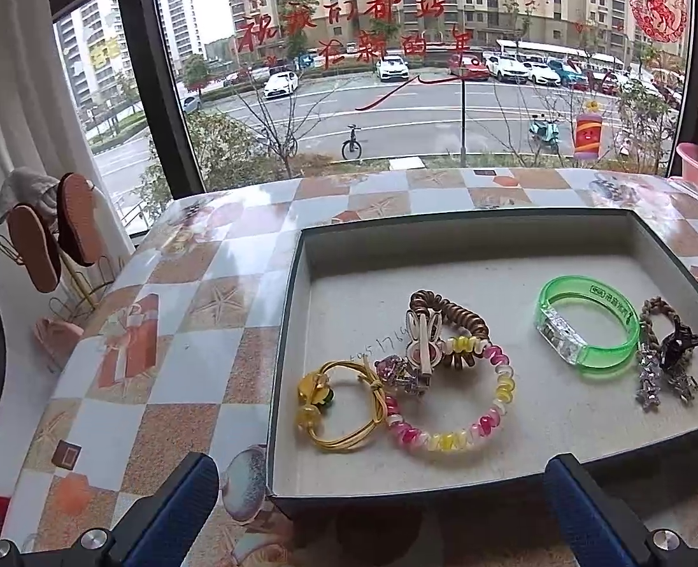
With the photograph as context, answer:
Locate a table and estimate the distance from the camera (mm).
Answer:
(172, 353), 270 mm

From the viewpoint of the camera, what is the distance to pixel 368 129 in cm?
112.9

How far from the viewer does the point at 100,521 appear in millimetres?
168

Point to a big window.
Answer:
[440,35]

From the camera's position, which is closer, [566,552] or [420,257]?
[566,552]

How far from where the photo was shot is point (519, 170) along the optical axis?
435 mm

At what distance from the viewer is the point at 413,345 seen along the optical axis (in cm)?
21.0

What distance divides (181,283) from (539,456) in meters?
0.32

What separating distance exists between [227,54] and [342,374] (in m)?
1.09

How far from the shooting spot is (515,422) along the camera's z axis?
0.18m

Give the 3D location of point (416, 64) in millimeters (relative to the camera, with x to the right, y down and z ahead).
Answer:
(175, -628, 982)

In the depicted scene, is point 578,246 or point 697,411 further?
point 578,246

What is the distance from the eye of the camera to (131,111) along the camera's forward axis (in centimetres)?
106.6

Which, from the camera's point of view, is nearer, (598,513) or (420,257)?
(598,513)

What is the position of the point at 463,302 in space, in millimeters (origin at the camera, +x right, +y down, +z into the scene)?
(78, 12, 261)

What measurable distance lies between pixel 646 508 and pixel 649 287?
0.618 feet

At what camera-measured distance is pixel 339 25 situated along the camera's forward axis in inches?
36.07

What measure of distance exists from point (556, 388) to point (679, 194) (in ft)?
1.25

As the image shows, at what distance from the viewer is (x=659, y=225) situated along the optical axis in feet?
1.04
